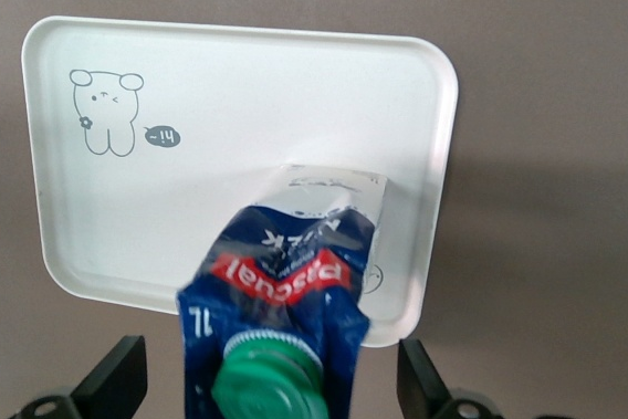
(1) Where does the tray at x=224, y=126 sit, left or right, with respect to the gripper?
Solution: Left.
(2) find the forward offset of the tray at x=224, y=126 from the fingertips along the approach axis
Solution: 16 centimeters.
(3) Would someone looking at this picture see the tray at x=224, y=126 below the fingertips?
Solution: No.
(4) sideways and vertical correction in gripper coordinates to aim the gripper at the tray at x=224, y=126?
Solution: 4 centimeters to the left, 9 centimeters up.
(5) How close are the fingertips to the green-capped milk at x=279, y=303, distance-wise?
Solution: 4 centimeters.
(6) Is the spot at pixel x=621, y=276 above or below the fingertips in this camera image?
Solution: Above.
